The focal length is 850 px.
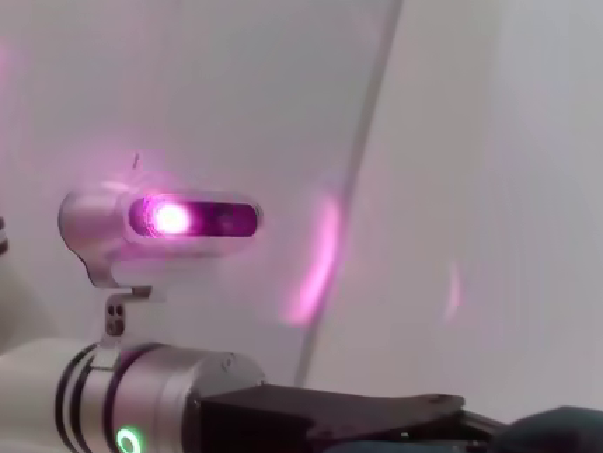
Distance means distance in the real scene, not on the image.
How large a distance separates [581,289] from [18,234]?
91.0 cm

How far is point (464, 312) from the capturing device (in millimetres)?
999

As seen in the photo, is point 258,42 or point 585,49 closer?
point 585,49

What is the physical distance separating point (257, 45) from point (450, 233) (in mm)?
555

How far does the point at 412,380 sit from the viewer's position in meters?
1.08

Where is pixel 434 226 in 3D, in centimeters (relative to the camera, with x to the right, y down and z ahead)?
(17.7, 0.0, 112.9)

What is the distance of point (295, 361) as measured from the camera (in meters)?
1.47

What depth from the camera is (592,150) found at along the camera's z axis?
847 mm

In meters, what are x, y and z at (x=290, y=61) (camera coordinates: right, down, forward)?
(-0.018, -0.284, 1.463)

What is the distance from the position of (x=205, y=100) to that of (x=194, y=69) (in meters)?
0.05

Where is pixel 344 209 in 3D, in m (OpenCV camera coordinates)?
(0.074, -0.029, 1.465)

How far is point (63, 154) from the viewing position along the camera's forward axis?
1.39 meters

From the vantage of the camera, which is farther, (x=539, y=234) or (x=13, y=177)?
(x=13, y=177)

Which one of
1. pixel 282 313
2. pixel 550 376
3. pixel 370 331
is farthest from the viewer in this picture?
pixel 282 313

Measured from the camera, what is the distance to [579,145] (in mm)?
869

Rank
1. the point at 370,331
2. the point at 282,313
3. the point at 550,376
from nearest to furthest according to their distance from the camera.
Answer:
the point at 550,376 → the point at 370,331 → the point at 282,313

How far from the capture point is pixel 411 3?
1.43 meters

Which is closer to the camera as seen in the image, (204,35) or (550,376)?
(550,376)

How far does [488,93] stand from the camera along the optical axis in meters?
1.08

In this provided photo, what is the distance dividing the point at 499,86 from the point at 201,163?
1.856 ft

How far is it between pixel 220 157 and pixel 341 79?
0.825ft

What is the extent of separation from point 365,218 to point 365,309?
0.17 m

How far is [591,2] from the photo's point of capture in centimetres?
91.2
